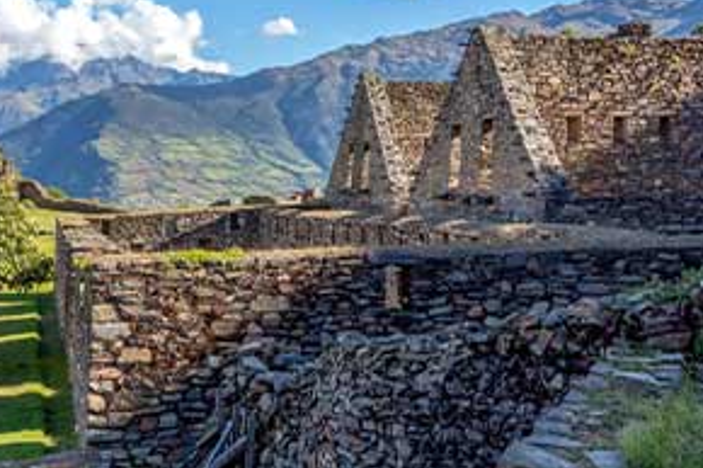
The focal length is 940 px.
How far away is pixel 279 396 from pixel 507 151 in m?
8.58

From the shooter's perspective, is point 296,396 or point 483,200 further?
point 483,200

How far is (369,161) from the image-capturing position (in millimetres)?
21161

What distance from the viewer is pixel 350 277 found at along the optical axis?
1036 cm

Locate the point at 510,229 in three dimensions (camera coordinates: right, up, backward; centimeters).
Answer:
(201, 8, -1258)

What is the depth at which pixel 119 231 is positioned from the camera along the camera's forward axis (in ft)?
75.9

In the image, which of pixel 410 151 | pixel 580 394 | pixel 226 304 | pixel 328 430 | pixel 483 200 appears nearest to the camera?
pixel 580 394

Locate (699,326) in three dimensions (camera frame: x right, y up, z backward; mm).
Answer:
(2218, -585, -6545)

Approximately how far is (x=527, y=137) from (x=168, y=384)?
7905mm

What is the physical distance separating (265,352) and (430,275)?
196 cm

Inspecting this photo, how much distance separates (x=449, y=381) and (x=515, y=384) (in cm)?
44

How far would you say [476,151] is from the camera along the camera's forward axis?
17.1 metres

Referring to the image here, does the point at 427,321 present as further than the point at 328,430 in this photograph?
Yes

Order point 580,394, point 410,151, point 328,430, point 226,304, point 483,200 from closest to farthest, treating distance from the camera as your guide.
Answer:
1. point 580,394
2. point 328,430
3. point 226,304
4. point 483,200
5. point 410,151

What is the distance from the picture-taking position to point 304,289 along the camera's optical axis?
10.3 meters

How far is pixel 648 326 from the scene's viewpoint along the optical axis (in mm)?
6569

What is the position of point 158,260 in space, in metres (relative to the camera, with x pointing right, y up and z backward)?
(-2.09, -0.30, -10.00)

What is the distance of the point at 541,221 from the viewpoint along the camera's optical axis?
48.5ft

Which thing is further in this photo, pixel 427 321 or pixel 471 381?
pixel 427 321

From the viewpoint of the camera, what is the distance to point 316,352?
10199 millimetres

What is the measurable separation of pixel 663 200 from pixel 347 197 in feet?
26.7

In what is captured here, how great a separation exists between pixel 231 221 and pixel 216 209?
736mm

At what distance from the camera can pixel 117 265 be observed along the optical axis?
9.82 meters
